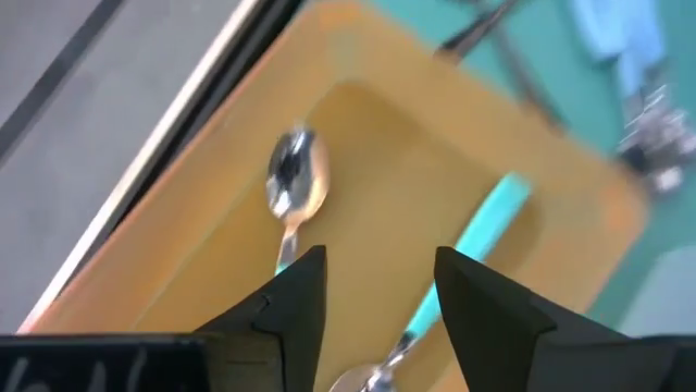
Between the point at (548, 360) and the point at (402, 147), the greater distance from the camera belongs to the point at (402, 147).
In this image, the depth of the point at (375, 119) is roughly 23.7 cm.
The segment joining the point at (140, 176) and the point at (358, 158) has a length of 14.0 cm.
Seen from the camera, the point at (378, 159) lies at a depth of 23.3 cm.
